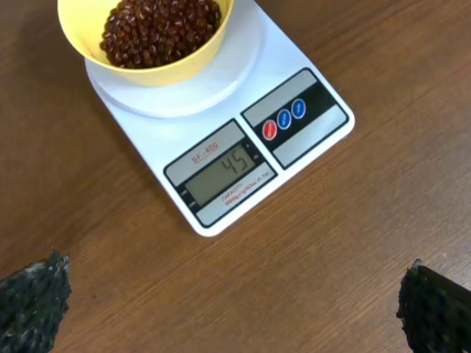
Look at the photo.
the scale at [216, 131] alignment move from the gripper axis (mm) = 18 left, 33 down
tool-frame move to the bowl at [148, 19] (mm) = 70 left, 45 up, 220 forward
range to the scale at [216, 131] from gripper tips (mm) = 189
